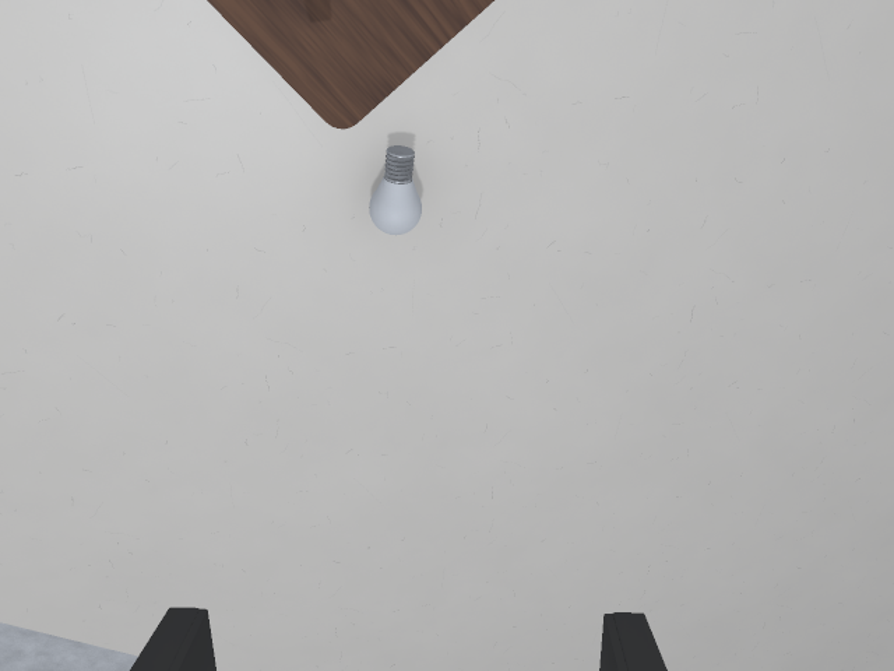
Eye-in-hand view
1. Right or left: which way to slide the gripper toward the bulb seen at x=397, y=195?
Left, judging by the image.
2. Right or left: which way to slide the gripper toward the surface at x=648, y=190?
Right, judging by the image.
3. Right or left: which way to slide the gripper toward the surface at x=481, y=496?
Right, judging by the image.
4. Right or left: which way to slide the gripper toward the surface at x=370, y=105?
Left, judging by the image.
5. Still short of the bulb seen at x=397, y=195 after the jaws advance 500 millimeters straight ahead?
No.
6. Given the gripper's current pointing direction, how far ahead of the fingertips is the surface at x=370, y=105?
Something like 0.213 meters.
